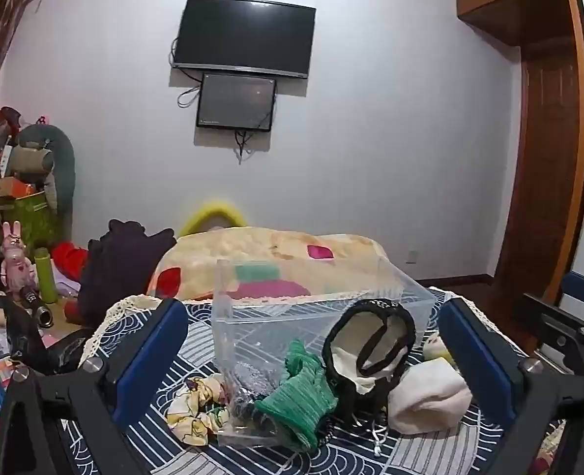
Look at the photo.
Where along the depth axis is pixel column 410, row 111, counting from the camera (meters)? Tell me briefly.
Close to 1.67 m.
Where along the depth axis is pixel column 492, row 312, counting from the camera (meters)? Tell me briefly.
Close to 1.76 m.
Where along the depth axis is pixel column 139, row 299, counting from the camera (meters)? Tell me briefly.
Close to 0.43 m.
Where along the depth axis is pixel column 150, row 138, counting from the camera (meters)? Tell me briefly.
Close to 1.46 m.
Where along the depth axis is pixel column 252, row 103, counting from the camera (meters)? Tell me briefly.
Close to 1.44 m.
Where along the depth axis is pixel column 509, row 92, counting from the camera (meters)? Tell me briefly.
Close to 1.76 m.
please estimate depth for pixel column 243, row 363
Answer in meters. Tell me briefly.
Approximately 0.30 m.
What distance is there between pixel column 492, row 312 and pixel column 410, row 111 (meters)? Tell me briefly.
Roughly 1.51 m in a straight line.
